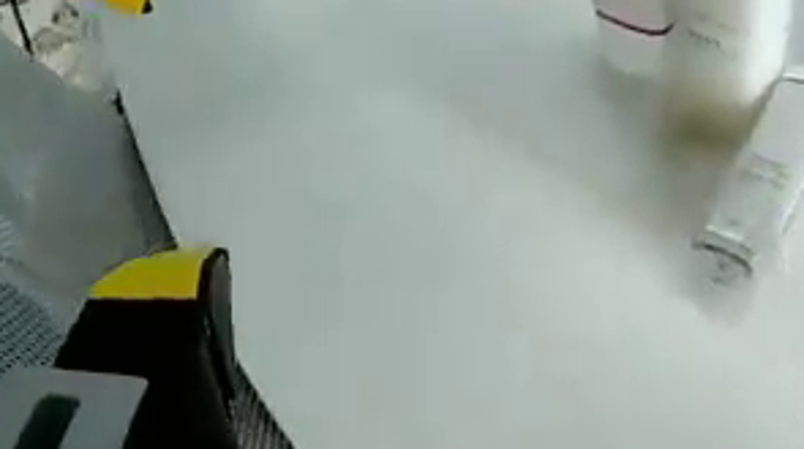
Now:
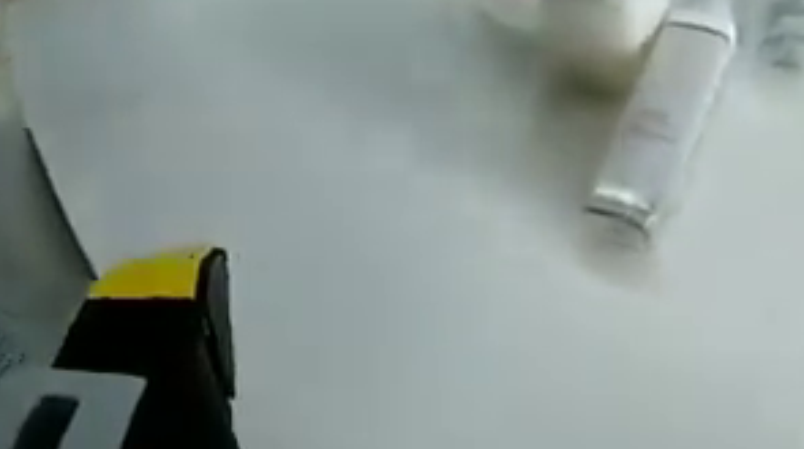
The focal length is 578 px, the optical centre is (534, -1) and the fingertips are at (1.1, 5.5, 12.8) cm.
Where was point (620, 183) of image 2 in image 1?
[729, 223]
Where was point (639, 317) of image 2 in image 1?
[735, 349]
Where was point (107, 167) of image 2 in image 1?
[208, 160]
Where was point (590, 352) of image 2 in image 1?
[683, 380]
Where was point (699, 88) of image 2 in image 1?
out of view
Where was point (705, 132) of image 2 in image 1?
out of view
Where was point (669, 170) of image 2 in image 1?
[775, 214]
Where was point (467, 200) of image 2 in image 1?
[576, 227]
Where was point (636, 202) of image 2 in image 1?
[742, 241]
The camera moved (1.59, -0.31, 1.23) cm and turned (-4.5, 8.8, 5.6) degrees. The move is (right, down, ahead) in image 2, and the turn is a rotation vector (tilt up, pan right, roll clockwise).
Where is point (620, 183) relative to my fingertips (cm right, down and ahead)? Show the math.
Match in image 1: (729, 223)
Lens distortion: too large to triangulate
Depth by eye ≈ 17.2 cm
Right of the camera ≈ 2.7 cm
Down from the camera ≈ 5.8 cm
Offset = (right, down, depth) − fingertips = (2.7, 5.8, 17.2) − (1.1, 5.5, 12.8) = (1.6, 0.3, 4.4) cm
Between the fingers? no
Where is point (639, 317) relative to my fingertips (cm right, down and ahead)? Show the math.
Match in image 1: (735, 349)
Lens distortion: too large to triangulate
Depth by eye ≈ 16.2 cm
Right of the camera ≈ 3.3 cm
Down from the camera ≈ 10.2 cm
Offset = (right, down, depth) − fingertips = (3.3, 10.2, 16.2) − (1.1, 5.5, 12.8) = (2.2, 4.7, 3.4) cm
Between the fingers? no
